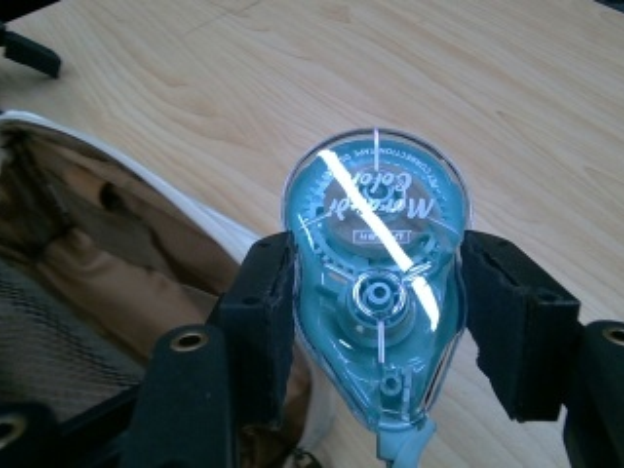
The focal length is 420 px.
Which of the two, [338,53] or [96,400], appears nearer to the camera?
[96,400]

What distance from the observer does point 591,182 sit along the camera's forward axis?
0.267 metres

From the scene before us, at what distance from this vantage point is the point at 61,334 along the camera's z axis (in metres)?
0.191

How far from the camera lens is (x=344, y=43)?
1.228 feet

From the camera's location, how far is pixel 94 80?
0.386 metres

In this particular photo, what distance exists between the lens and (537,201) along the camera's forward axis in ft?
0.866

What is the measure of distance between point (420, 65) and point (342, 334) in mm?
313

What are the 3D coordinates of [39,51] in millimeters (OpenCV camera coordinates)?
(-229, -155, 373)

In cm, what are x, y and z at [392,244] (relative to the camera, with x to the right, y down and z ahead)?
(1.9, 0.2, 9.8)

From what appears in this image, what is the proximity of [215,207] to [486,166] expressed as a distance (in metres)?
0.187

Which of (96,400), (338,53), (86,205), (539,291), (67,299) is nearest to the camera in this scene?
(539,291)

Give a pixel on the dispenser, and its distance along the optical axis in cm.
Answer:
(377,281), 9.4 cm

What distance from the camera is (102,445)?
0.210ft

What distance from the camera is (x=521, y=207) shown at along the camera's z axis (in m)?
0.263

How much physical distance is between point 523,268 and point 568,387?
0.022 meters

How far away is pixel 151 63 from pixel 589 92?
1.212ft

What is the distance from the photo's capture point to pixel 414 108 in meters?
0.321

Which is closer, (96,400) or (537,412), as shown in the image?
(537,412)
